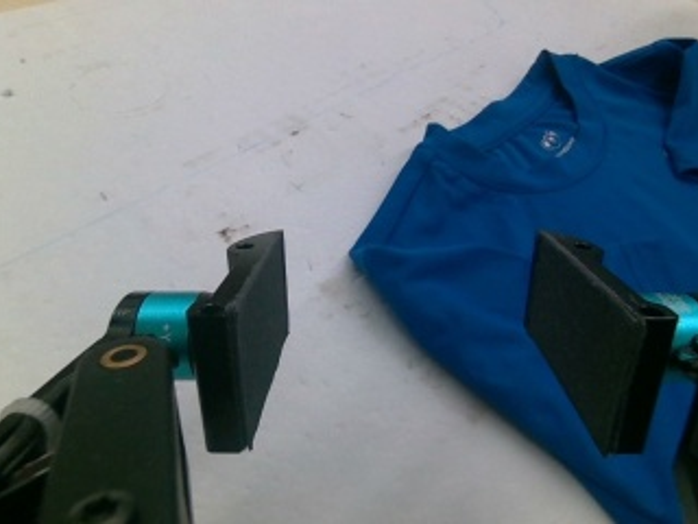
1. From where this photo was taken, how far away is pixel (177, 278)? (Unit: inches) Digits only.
7.2
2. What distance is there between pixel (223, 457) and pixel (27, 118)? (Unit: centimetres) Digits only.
20.2
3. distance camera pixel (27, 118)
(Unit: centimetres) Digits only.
23.8
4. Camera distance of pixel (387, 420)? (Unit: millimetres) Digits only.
153
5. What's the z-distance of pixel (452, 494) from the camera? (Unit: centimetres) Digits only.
13.9
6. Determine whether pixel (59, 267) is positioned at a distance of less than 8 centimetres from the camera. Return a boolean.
false
